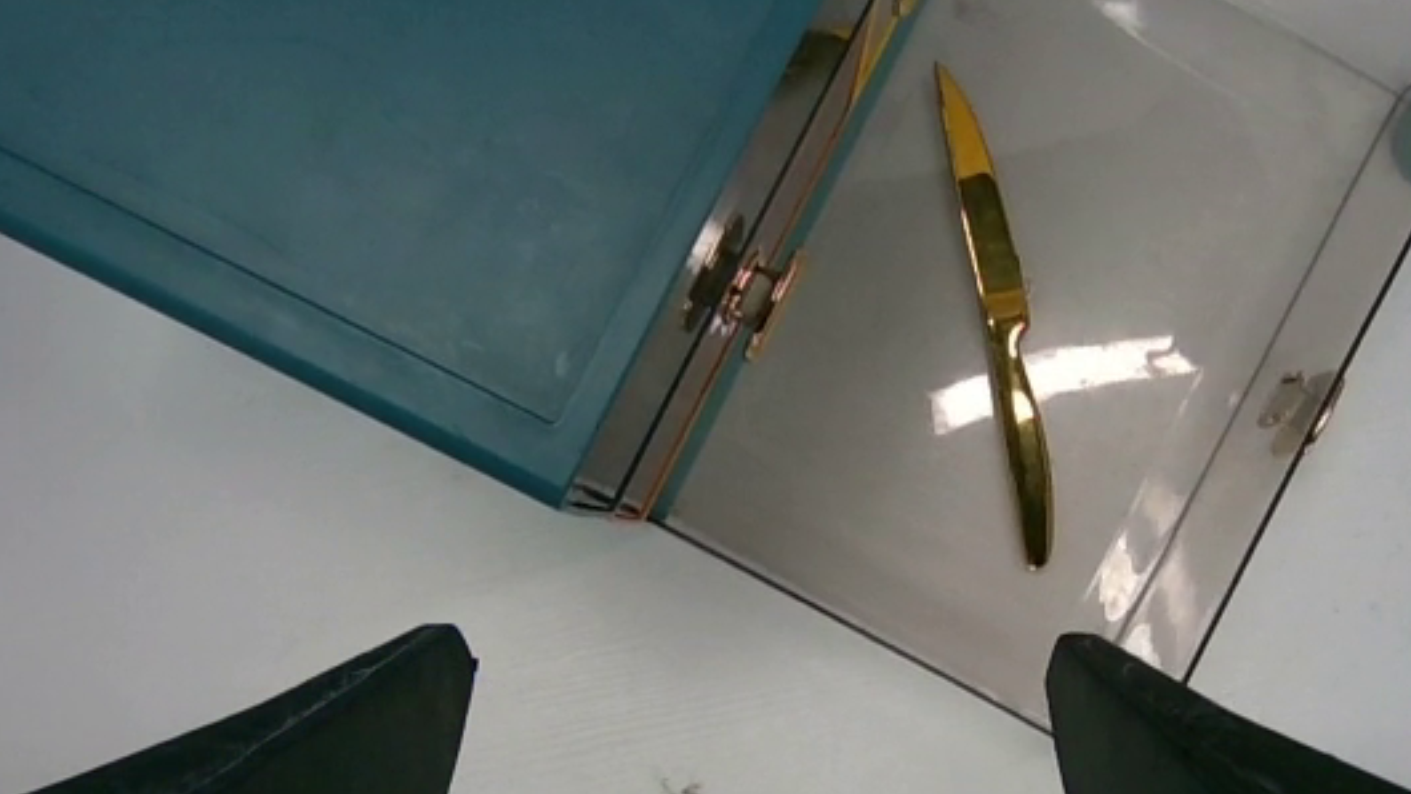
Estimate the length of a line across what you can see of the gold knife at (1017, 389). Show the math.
Physical size ~ 19.9 cm
Opposite edges: (965, 98), (1048, 559)
Apparent size = sqrt((1048 - 965)**2 + (559 - 98)**2) = 468 px
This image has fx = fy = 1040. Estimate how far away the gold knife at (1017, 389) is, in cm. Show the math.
Distance from the camera = focal length * physical size / apparent size = 1040 * 19.9 / 468 = 44.2 cm
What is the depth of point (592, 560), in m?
0.44
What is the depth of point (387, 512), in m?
0.43
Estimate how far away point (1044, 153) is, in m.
0.45
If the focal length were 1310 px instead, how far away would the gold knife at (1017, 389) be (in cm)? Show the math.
Distance from the camera = focal length * physical size / apparent size = 1310 * 19.9 / 468 = 55.7 cm
